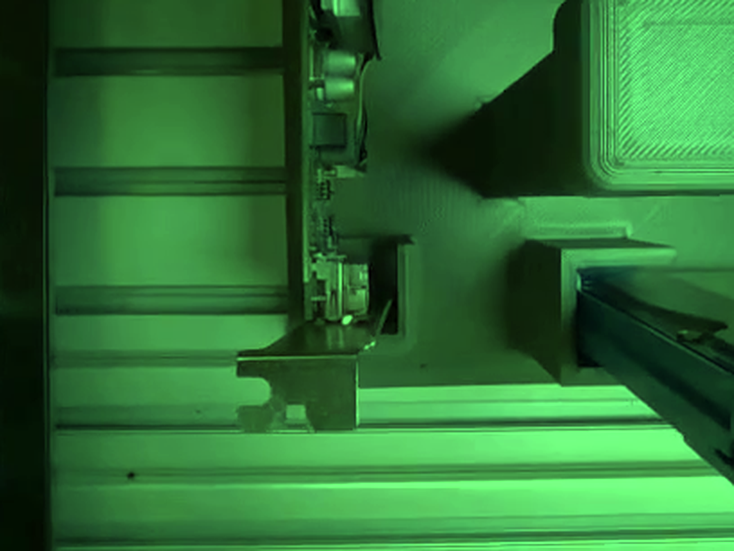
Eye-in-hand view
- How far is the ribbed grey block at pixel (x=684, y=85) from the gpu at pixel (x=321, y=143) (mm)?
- Around 85 millimetres.
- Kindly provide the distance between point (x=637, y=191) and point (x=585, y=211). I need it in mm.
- Around 143 millimetres.
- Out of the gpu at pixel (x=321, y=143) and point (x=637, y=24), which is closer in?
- Point (x=637, y=24).
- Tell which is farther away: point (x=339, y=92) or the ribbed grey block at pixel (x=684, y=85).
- Point (x=339, y=92).
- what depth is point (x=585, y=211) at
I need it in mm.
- Around 229 millimetres.
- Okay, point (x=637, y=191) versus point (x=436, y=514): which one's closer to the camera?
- Point (x=637, y=191).
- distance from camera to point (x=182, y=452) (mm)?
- Around 246 millimetres.
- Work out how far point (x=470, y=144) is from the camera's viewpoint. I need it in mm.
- Around 227 millimetres.
